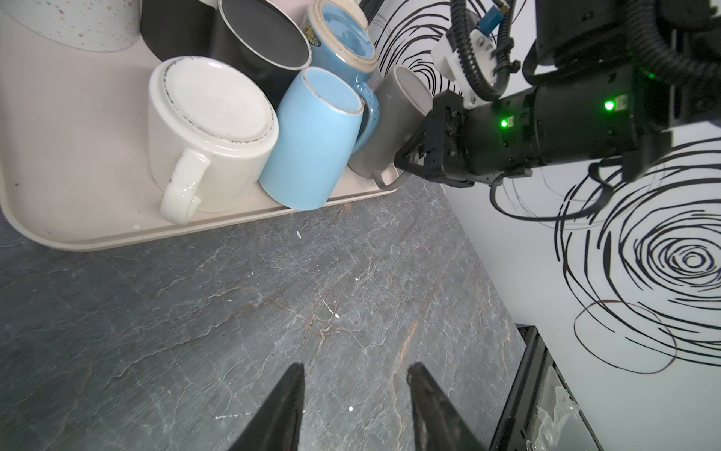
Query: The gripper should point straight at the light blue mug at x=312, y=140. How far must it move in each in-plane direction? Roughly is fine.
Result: Slide 1 inch to the left and 2 inches up.
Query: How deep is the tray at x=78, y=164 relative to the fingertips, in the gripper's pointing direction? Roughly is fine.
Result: 5 inches ahead.
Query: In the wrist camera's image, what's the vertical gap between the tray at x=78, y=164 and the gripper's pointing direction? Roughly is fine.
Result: The tray at x=78, y=164 is 2 inches up.
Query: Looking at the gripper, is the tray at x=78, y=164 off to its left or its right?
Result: It's left for the tray at x=78, y=164.
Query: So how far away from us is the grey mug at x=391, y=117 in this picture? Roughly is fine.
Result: I'd estimate 11 inches.
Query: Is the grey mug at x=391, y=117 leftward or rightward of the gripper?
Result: Pretty sure it's right.
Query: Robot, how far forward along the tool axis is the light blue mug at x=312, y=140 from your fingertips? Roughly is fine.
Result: Approx. 6 inches.
